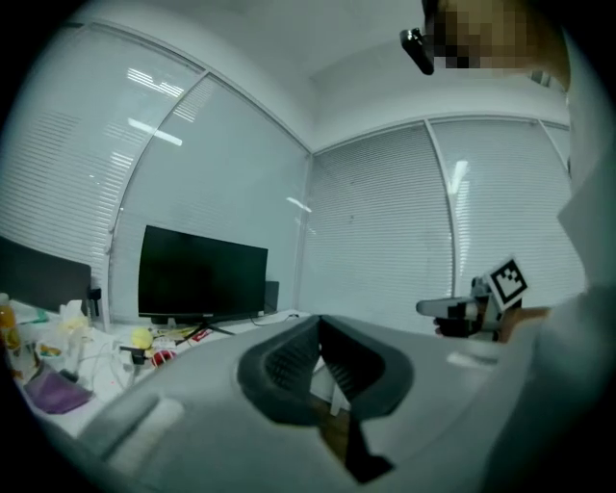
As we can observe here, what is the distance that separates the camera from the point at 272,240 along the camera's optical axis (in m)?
1.040

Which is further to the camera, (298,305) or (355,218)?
(298,305)

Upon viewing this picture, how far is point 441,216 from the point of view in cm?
69.3

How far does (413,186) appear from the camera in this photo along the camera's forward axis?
2.664ft

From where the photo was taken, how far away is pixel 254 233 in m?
0.913

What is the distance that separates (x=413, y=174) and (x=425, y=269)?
63.2 cm

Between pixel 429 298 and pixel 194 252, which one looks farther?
pixel 429 298

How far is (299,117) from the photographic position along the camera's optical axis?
3.903ft

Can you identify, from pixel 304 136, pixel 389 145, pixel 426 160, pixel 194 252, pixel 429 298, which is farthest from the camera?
pixel 304 136

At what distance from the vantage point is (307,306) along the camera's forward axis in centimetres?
111.7

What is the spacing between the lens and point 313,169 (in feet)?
4.425

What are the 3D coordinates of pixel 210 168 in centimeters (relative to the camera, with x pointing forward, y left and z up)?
(65.7, 56.4, 43.4)

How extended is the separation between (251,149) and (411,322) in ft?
4.934

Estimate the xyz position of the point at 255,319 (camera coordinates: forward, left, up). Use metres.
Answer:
(0.832, 0.355, -0.468)

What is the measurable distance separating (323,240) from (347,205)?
1.077ft

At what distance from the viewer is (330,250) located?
3.586ft

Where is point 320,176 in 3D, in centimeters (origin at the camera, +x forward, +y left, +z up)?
(127.7, -8.8, 64.5)

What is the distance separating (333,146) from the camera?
1235mm

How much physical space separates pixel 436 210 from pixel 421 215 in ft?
0.336

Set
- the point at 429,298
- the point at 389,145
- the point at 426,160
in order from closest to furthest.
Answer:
the point at 429,298, the point at 426,160, the point at 389,145

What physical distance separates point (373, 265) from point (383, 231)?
230mm

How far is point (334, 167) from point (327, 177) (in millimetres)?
116
